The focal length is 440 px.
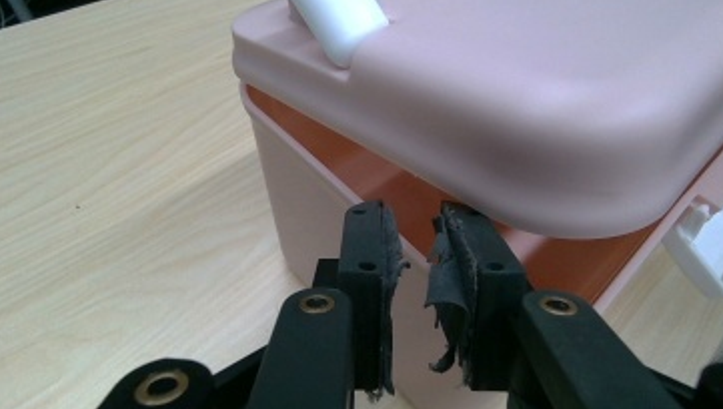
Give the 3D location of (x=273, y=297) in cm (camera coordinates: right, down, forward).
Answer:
(-5.1, 5.4, 25.4)

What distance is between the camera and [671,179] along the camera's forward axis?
0.108m

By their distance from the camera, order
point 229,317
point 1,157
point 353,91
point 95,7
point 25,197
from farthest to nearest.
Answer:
point 95,7
point 1,157
point 25,197
point 229,317
point 353,91

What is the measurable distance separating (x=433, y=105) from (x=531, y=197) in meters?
0.029

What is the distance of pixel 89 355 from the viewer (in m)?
0.230

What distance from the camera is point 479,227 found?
91 mm

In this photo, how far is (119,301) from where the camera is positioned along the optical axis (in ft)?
0.820

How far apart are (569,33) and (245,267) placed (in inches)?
8.59

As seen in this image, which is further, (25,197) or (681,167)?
(25,197)

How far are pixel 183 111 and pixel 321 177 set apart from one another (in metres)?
0.257

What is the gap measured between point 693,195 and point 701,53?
54 millimetres

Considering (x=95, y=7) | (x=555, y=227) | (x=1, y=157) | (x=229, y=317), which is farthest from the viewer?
(x=95, y=7)

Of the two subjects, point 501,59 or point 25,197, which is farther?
point 25,197

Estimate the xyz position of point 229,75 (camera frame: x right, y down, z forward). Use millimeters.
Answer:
(-117, -114, 391)

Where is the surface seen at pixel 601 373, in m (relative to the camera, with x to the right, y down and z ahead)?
(0.031, 0.022, 0.055)

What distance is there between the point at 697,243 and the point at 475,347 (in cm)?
12.8

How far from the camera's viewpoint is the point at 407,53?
0.101 m

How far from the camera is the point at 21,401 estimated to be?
0.215 meters

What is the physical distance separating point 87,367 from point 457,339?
22.4 centimetres

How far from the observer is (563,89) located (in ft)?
0.279

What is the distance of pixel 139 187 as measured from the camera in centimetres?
30.5

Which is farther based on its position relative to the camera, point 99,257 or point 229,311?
point 99,257

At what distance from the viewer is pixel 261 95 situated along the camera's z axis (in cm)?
17.6
